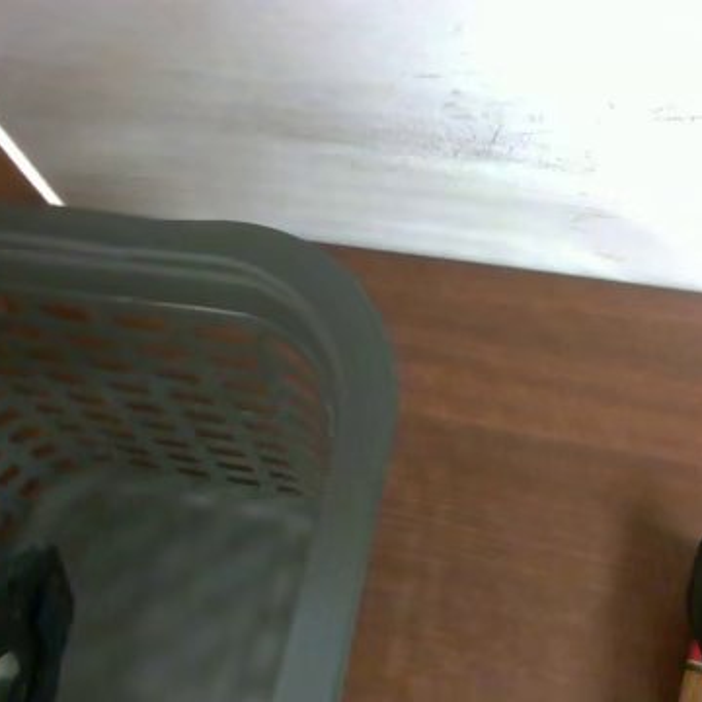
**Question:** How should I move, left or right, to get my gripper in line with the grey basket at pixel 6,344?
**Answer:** left

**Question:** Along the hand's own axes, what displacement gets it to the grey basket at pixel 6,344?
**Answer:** 18.7 centimetres to the left, then 6.1 centimetres down, then 21.1 centimetres forward

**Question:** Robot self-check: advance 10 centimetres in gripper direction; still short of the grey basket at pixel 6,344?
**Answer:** yes

